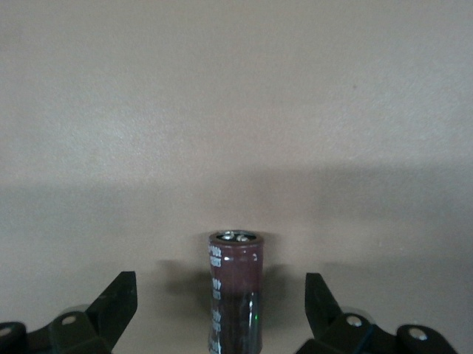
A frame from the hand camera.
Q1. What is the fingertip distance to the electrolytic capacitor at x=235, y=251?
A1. 39 millimetres.

